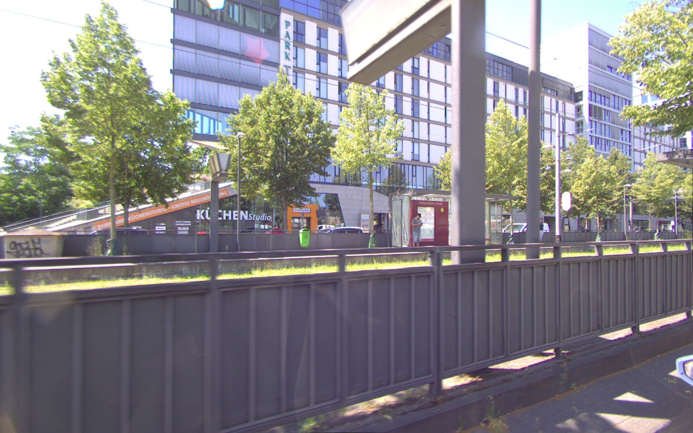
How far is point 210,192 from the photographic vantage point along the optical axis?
36657 mm

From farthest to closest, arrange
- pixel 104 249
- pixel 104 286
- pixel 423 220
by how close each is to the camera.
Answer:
pixel 423 220
pixel 104 249
pixel 104 286

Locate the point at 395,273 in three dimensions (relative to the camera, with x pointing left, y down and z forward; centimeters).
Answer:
(-130, 147, 992)

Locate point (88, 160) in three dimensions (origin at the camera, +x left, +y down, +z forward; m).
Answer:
(16.00, -3.45, 21.86)

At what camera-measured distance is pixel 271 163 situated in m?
23.4

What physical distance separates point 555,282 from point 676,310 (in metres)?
2.98

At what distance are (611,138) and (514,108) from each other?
293ft

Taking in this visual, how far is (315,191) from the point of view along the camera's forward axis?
1084 inches

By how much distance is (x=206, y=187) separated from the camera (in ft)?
128

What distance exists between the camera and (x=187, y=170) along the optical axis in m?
23.9

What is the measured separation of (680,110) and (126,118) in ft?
48.9

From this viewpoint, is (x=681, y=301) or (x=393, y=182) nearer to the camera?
(x=681, y=301)

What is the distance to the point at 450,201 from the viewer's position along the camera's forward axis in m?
19.2

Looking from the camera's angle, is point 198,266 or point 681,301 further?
point 198,266

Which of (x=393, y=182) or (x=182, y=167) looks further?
(x=393, y=182)

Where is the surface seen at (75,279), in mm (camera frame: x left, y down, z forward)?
(6842, 1447, 8886)

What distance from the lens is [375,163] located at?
15.9m

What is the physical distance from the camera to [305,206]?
3472cm

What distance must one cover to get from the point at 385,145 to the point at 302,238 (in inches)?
209

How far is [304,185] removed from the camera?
26.8 metres

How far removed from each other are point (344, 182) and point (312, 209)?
5756 mm

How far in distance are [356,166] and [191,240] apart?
7.80m

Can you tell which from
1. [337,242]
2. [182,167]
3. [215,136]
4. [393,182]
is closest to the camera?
[337,242]
